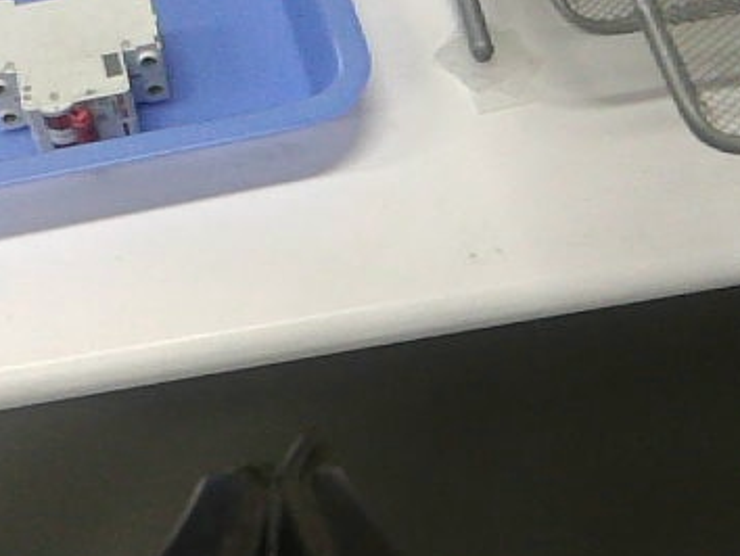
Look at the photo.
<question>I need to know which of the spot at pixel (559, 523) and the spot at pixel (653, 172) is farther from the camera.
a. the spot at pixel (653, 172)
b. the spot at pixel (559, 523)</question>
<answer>b.</answer>
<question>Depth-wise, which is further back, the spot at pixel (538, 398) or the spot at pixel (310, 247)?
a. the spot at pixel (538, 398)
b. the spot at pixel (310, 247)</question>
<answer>a.</answer>
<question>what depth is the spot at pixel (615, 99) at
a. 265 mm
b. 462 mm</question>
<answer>b.</answer>
